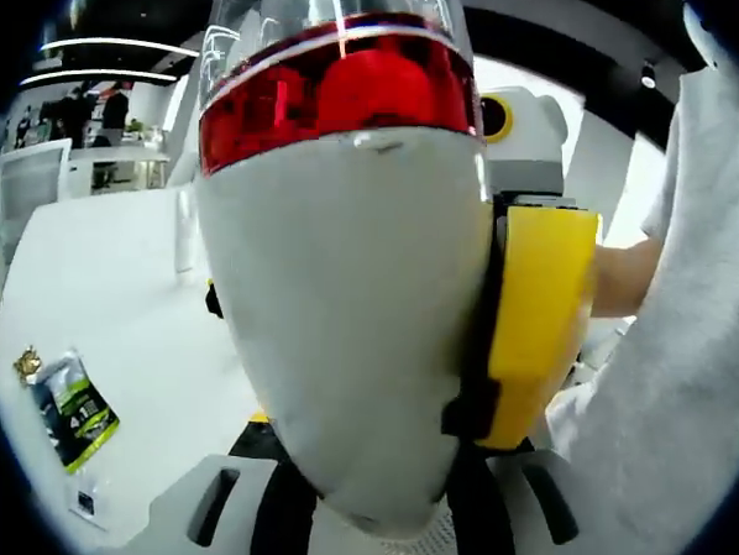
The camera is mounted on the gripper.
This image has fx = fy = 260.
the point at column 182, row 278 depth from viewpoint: 40.5 cm
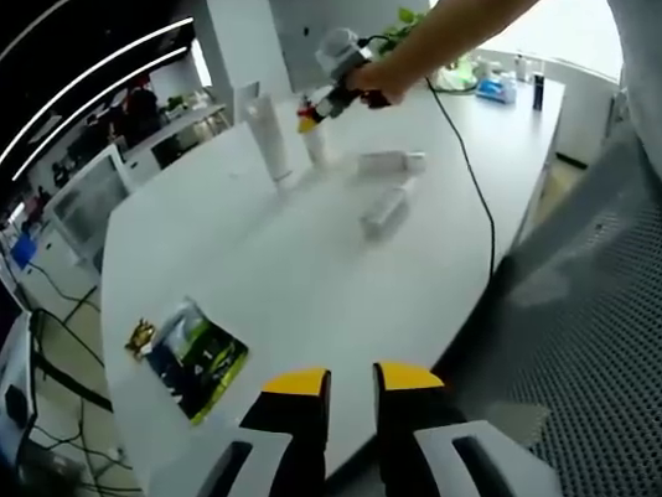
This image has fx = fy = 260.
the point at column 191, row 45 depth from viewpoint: 367.1 cm
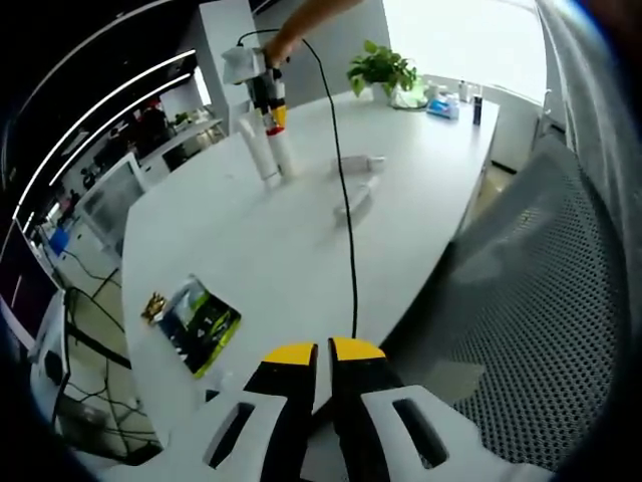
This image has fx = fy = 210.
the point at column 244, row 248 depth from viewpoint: 34.9 cm
